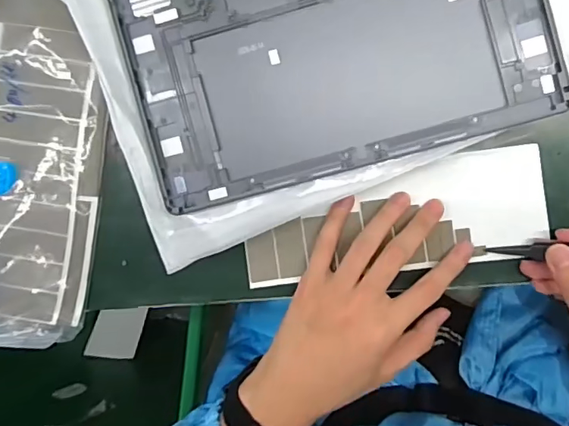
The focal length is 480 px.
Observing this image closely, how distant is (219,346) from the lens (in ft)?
2.015

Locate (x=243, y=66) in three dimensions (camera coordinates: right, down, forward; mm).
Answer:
(-24, -93, 298)

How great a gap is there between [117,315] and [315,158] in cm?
70.5

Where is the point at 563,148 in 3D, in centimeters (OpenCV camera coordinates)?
(19.8, -4.6, 31.7)

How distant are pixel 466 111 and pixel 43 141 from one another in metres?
0.303

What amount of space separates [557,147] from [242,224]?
0.224 metres

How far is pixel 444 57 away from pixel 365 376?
0.705 feet

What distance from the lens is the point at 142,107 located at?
0.312 metres

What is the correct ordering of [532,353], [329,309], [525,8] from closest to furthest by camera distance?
[525,8] → [329,309] → [532,353]

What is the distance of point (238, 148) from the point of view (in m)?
0.309

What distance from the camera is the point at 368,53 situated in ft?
0.928

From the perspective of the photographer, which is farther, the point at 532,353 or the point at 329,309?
the point at 532,353

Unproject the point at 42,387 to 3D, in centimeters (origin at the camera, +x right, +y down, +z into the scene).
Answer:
(-32.8, 23.4, 75.8)

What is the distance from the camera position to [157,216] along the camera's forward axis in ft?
1.049

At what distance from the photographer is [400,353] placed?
349 millimetres

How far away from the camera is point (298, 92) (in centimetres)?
29.7

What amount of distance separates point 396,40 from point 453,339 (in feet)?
1.040

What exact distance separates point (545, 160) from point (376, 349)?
0.175 meters

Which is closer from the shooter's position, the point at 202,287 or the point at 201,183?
the point at 201,183

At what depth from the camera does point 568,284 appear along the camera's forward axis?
292 millimetres

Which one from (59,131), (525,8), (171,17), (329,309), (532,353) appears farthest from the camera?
(532,353)

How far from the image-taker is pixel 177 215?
31.8cm
